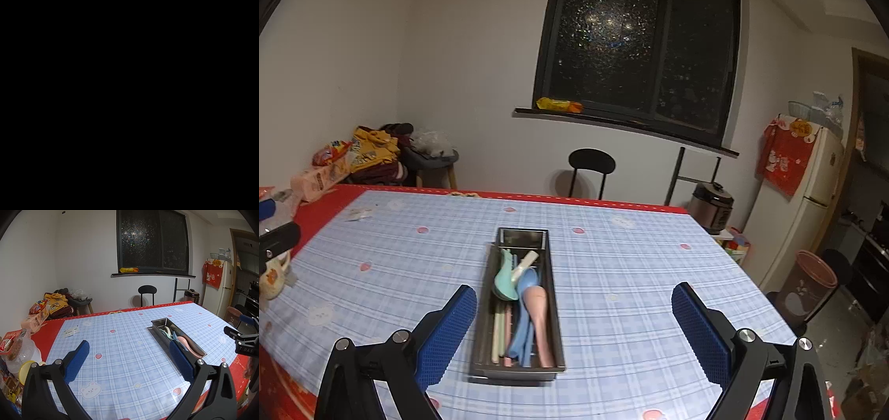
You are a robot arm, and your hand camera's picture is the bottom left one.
Question: Out of the spot at pixel x=82, y=301 and the spot at pixel x=116, y=390, which is closer in?
A) the spot at pixel x=116, y=390
B) the spot at pixel x=82, y=301
Answer: A) the spot at pixel x=116, y=390

Question: Out of the spot at pixel x=133, y=310 and the spot at pixel x=136, y=253, which is closer in?
A) the spot at pixel x=136, y=253
B) the spot at pixel x=133, y=310
Answer: B) the spot at pixel x=133, y=310

Question: From this vantage point, how far off is the spot at pixel x=86, y=310?
A) 122.5 cm
B) 381.7 cm
C) 69.4 cm
D) 216.2 cm
Answer: A) 122.5 cm

